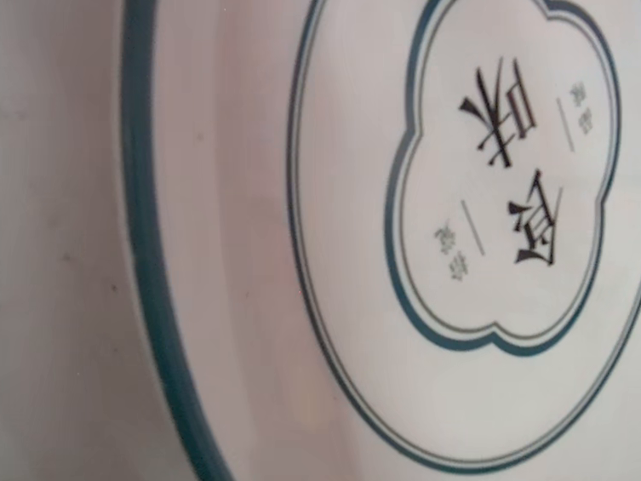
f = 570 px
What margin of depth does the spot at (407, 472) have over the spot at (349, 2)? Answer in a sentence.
The spot at (407, 472) is farther from the camera than the spot at (349, 2) by 2.2 centimeters.

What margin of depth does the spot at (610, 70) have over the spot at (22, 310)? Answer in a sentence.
The spot at (610, 70) is farther from the camera than the spot at (22, 310) by 7.3 centimeters.

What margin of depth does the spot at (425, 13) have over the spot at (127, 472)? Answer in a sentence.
The spot at (425, 13) is farther from the camera than the spot at (127, 472) by 2.1 centimeters.

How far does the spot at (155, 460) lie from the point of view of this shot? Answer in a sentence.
The depth of the spot at (155, 460) is 9.4 centimeters.

